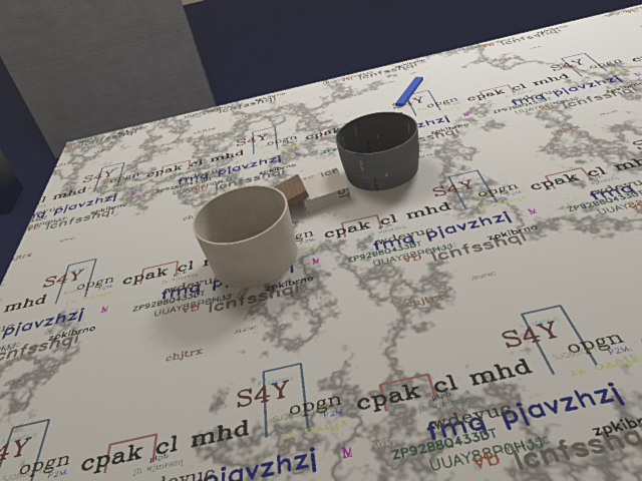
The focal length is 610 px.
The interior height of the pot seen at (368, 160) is 2.1 inches.
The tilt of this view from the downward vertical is 53 degrees.
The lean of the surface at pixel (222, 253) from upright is 3 degrees.
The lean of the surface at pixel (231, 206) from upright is 3 degrees.
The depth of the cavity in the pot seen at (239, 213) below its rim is 2.4 inches.
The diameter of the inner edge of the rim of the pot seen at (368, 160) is 3.9 inches.
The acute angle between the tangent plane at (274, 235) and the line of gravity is 3 degrees.
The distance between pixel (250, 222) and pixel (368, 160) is 6.2 inches.
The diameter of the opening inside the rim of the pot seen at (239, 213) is 4.0 inches.
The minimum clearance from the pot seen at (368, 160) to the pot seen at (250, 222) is 4.2 inches.
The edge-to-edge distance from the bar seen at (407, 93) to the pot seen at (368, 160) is 4.8 inches.
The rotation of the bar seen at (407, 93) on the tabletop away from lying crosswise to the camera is 63 degrees.
